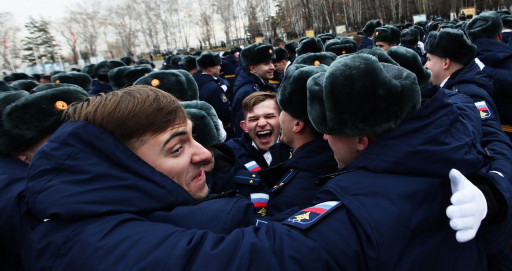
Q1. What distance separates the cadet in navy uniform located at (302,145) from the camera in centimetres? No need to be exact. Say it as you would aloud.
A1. one hundred thirty-five centimetres

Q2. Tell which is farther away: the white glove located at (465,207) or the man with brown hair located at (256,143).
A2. the man with brown hair

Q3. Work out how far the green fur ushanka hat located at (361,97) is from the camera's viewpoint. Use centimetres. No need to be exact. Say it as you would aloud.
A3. ninety centimetres

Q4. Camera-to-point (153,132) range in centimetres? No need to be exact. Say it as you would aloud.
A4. ninety-two centimetres

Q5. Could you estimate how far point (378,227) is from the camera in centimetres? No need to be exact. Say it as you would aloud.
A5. eighty-three centimetres

